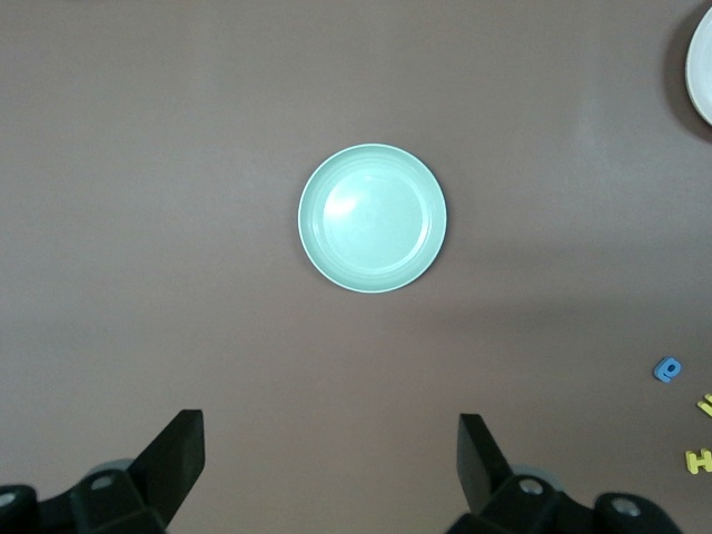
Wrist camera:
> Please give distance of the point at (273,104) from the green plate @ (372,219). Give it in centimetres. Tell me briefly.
It's about 21.0 cm.
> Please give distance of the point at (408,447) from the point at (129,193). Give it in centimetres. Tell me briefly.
It's about 55.4 cm.
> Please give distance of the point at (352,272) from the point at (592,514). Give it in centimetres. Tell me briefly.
It's about 51.4 cm.
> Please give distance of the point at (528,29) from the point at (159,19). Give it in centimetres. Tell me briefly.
It's about 50.0 cm.
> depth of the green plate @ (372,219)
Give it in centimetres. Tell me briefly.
Somewhere near 60.0 cm.
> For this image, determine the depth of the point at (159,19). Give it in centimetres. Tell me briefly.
It's 58.8 cm away.
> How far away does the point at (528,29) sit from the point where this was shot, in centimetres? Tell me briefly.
The point at (528,29) sits about 56.3 cm away.
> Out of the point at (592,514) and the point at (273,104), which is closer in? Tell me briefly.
The point at (592,514) sits closer.
